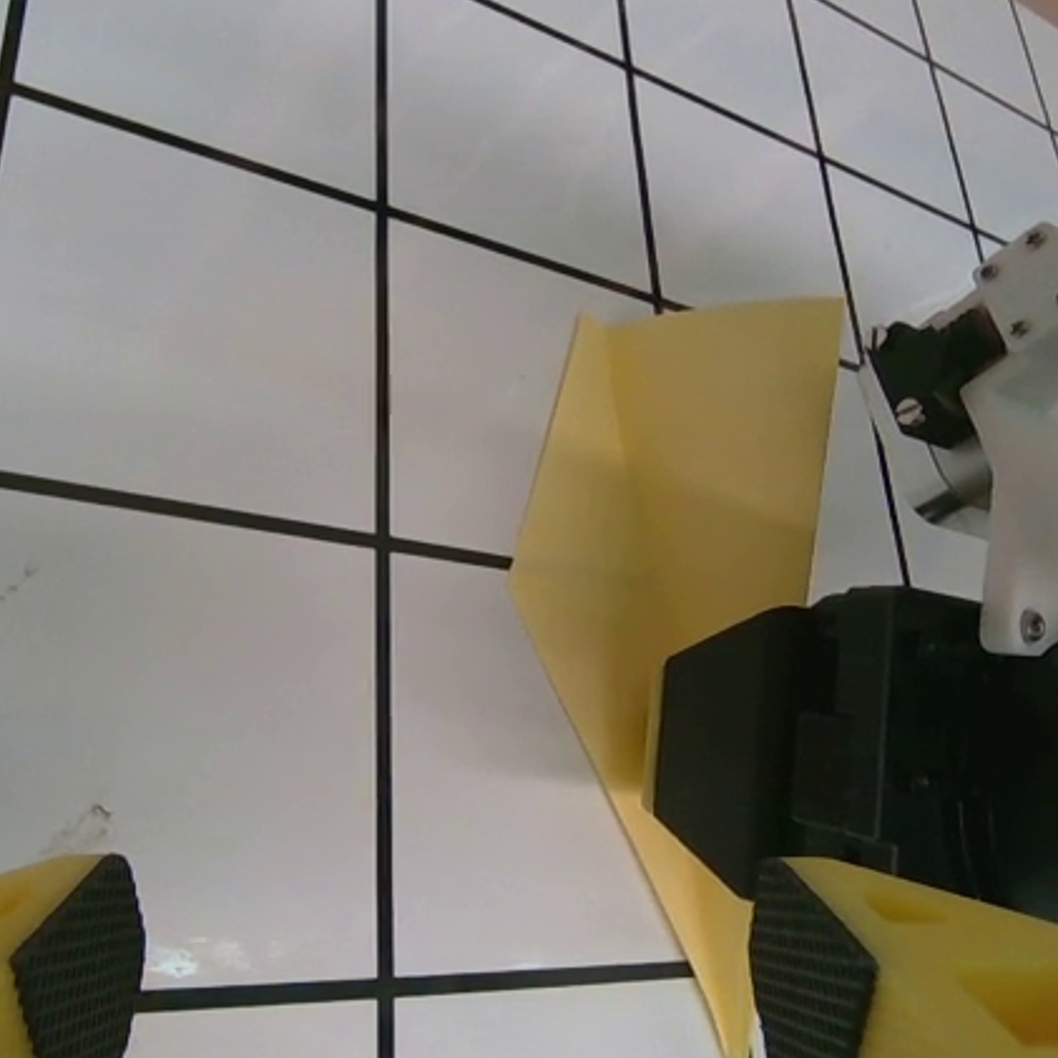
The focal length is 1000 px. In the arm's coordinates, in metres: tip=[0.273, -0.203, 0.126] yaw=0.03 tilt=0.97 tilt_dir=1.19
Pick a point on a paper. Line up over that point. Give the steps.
Paper: pixel (669, 523)
Where the gripper would land: (130, 929)
Offset right in the image ≈ 0.133 m
Offset up in the image ≈ 0.107 m
Image right, in the arm's axes = (cos(yaw), sin(yaw)) = (cos(0.03), sin(0.03)) = (1.000, 0.030)
Image up, in the arm's axes = (-sin(yaw), cos(yaw)) = (-0.030, 1.000)
Move = offset right · image right + offset up · image up = 0.133 · (1.000, 0.030) + 0.107 · (-0.030, 1.000) = (0.130, 0.111) m
Target = tip + move = (0.273, -0.203) + (0.130, 0.111) = (0.403, -0.092) m
Distance to move = √(0.130² + 0.111²) = 0.171 m
Lined up to begin with (within 0.02 m)? 0.171 ≥ 0.02, so no
